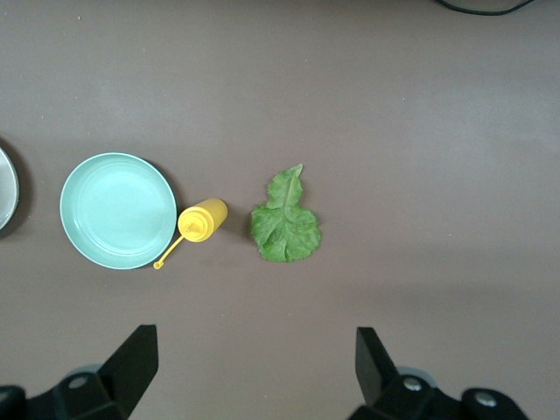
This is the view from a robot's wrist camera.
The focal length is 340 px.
Work out how far the yellow squeeze bottle seen at (201, 219) is from the camera's viewpoint.
approximately 43.7 cm
Before I do anything, I need to know how wide the mint green plate seen at (117, 201) is.
approximately 19.8 cm
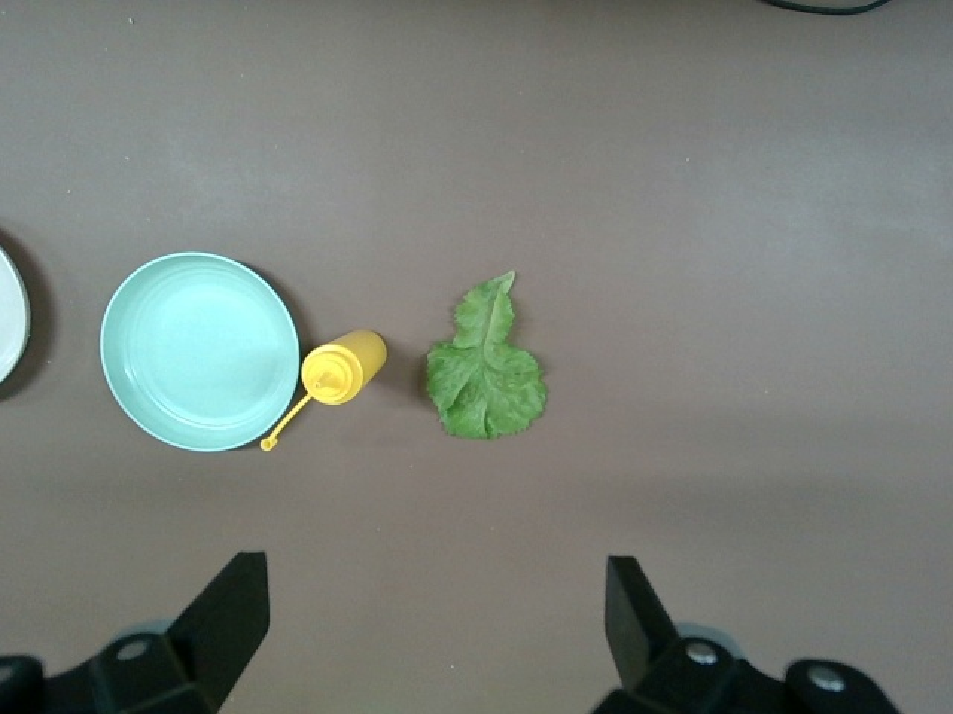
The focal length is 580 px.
Work out how far the mint green plate seen at (200, 356) is from the camera's viewpoint.
approximately 58.4 cm
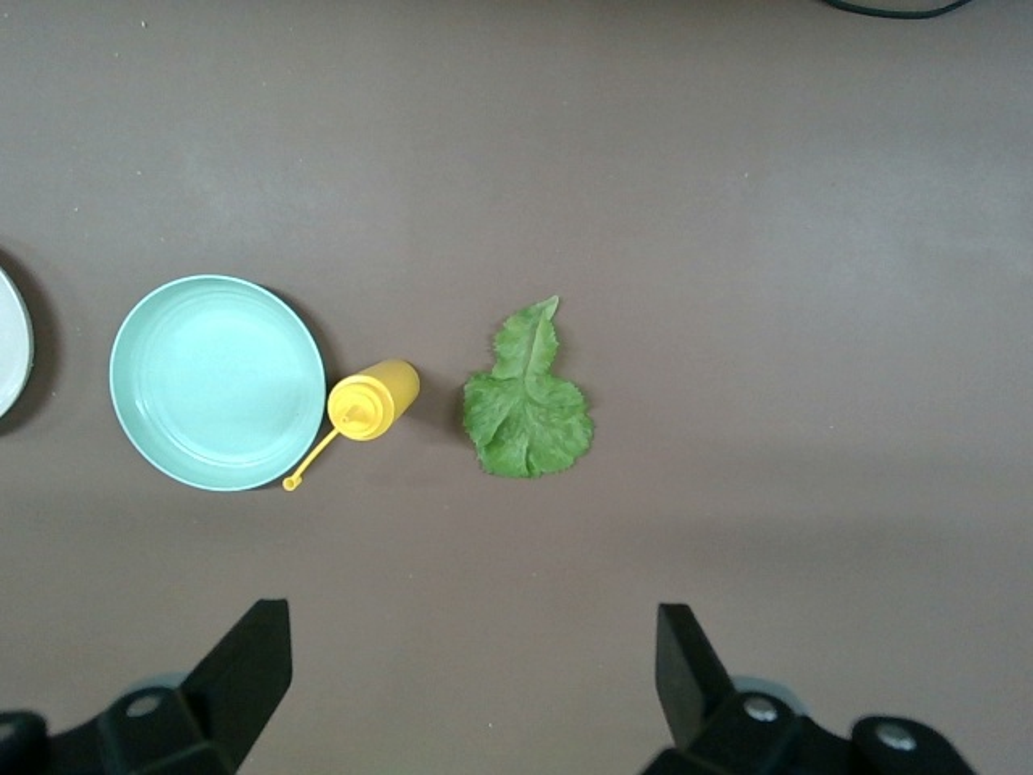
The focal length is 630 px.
Work out how far the leaf seen at (528, 427) is from the camera's viewpoint.
approximately 57.8 cm
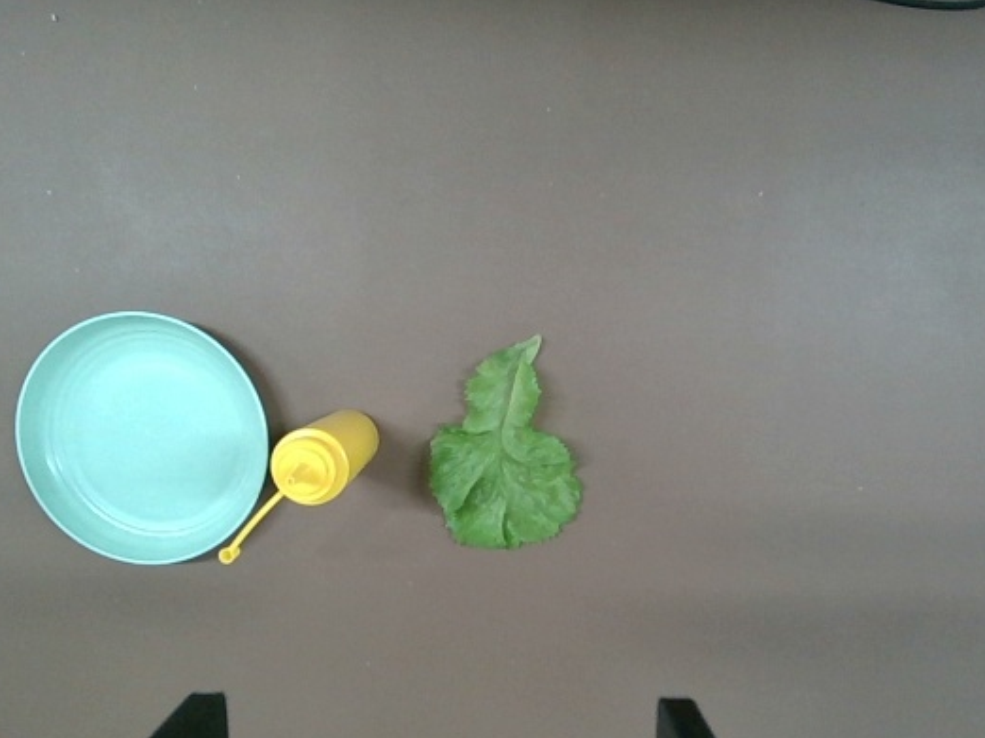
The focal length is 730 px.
Work out how far the mint green plate seen at (142, 440) is from the camera's viewpoint.
approximately 58.4 cm
